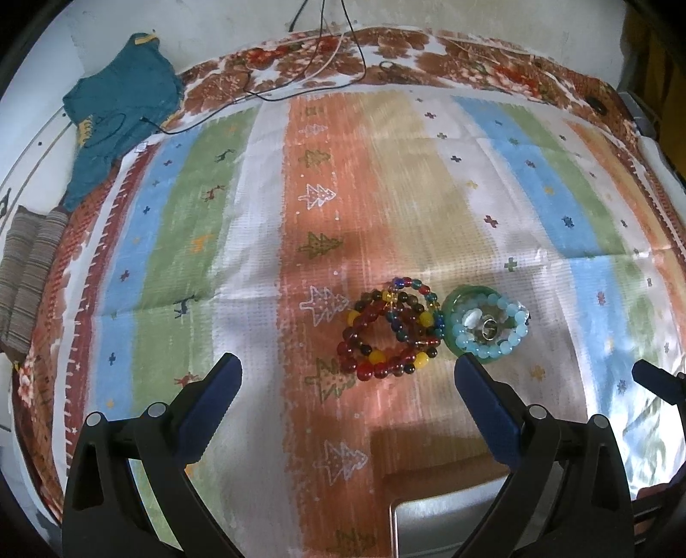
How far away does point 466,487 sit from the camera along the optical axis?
107 millimetres

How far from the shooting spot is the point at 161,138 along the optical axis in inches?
15.91

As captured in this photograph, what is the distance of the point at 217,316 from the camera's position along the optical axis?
0.225m

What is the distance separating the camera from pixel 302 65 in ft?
1.501

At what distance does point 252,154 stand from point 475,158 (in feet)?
1.031

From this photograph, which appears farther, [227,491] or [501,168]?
[501,168]

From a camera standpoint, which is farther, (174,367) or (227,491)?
(174,367)

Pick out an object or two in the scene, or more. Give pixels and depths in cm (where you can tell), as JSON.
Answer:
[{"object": "folded striped cloth", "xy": [26, 266]}, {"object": "teal garment", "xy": [116, 107]}, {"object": "shallow grey metal tin", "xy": [433, 520]}, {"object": "green bangle", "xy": [452, 305]}, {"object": "striped blanket", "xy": [407, 180], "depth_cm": 29.1}, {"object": "pale blue bead bracelet", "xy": [489, 339]}]

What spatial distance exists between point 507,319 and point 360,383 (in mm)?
144

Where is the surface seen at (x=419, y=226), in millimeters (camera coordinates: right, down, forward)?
(75, -59, 263)

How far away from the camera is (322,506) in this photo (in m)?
0.149

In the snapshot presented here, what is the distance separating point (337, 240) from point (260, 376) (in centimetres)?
14.7

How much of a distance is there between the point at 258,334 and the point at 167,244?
0.597 ft

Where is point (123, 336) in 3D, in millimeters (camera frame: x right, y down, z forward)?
(-263, 63, 222)

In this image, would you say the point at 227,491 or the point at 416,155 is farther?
the point at 416,155

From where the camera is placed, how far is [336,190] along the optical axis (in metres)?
0.289

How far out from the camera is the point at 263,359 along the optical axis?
0.684ft

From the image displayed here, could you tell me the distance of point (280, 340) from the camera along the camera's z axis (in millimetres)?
216
